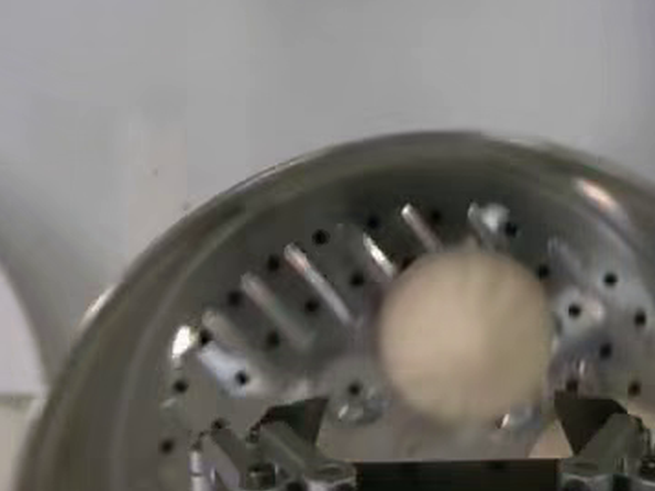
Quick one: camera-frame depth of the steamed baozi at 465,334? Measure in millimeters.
about 227mm
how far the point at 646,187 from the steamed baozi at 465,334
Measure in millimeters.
about 85mm
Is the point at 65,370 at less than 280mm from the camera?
yes
